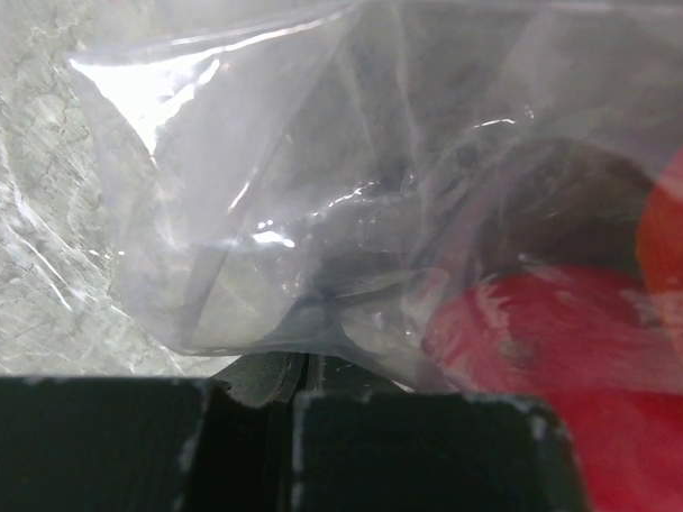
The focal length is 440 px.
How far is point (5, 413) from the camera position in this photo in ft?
0.104

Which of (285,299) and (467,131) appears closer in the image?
(467,131)

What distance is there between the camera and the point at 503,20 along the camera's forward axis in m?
0.089

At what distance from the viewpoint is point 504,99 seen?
10.0 centimetres

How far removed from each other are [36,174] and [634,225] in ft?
0.559

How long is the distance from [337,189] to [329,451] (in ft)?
0.311

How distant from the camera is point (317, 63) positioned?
0.325 ft

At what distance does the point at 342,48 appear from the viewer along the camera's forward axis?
0.096 meters

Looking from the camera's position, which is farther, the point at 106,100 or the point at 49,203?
the point at 49,203

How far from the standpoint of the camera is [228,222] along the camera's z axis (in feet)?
0.435

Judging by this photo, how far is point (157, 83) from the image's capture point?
0.106m

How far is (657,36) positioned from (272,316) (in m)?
0.132

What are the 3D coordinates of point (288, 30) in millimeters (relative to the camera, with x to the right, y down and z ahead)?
(-12, -49, 95)

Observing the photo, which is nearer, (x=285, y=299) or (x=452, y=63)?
(x=452, y=63)

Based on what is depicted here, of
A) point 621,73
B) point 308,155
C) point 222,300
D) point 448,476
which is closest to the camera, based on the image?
point 448,476

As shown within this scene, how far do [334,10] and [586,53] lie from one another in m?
0.054

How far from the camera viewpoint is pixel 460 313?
0.437ft

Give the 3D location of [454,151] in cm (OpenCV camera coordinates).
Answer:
(2.8, -2.6, 10.9)

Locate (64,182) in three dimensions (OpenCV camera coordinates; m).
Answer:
(-0.083, -0.022, 0.130)

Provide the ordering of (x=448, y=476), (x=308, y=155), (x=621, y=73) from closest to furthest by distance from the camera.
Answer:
(x=448, y=476), (x=621, y=73), (x=308, y=155)

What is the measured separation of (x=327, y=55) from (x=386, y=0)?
0.66 inches

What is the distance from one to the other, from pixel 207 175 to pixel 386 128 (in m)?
0.052

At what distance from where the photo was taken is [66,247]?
14.8 cm
